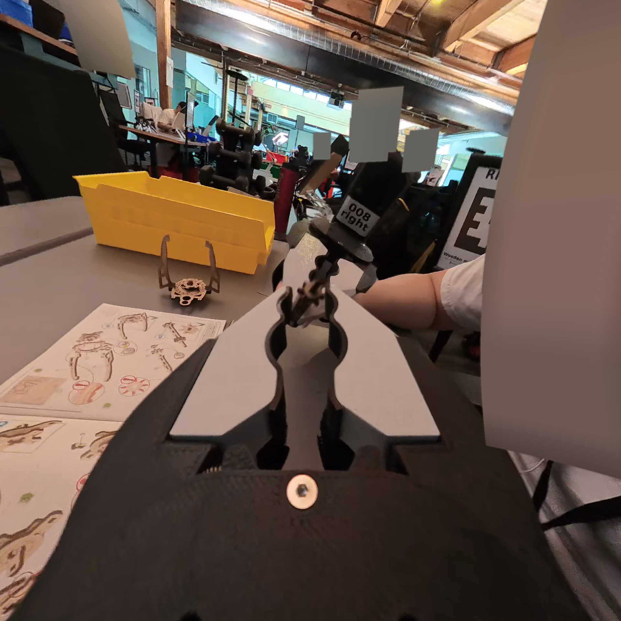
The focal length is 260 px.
- What is the Euclidean distance between the grey worktop at pixel [50, 278] and the yellow bin at pixel [174, 215], in cm? Format: JSON
- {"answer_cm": 18.0}
- Is the yellow bin at pixel [174, 215] in excess of 19 centimeters from the lens? Format: JSON
- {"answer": true}
- How far off is the point at [29, 570] from whoever took this picture, in cm? Format: JSON
- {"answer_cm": 12.0}
- Give me the range from the camera to the grey worktop at pixel [50, 278]. (in cm) Format: JSON
- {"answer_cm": 32.8}
- Which is at a greater distance from the camera, the point at [135, 156] or the point at [292, 220]? Format: JSON
- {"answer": "point at [135, 156]"}
- how far between the point at [25, 70] and the point at [437, 7]
(in cm) Format: JSON
- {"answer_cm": 596.1}
- How far off is the point at [437, 7] from whoever took this picture, in cm? Format: JSON
- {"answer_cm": 405.5}
